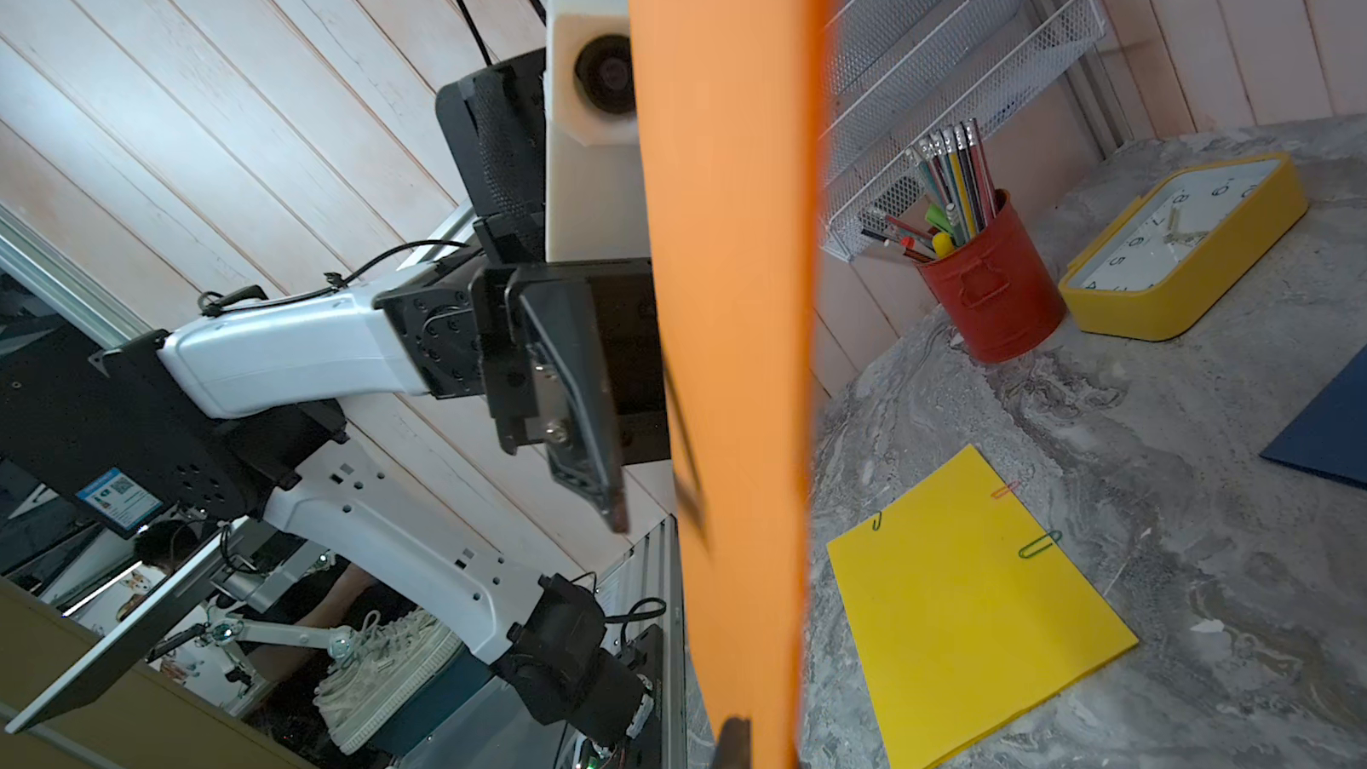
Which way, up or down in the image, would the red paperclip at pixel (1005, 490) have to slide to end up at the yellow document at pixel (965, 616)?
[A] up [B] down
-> B
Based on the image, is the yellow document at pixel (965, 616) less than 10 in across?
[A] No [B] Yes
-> B
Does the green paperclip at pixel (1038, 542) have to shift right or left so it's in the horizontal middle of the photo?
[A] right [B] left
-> B
